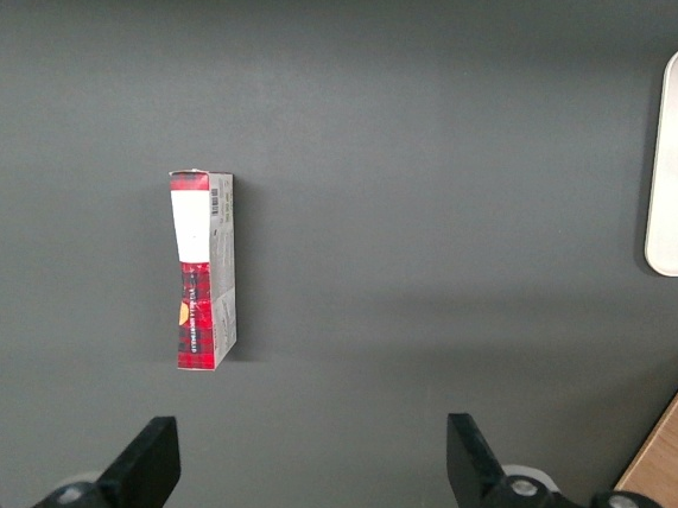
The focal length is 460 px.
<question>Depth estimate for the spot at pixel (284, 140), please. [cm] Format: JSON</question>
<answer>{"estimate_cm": 53.2}</answer>
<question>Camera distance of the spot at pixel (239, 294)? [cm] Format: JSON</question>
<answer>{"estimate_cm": 56.1}</answer>
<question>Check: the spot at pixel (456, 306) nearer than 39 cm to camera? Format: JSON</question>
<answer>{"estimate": false}</answer>
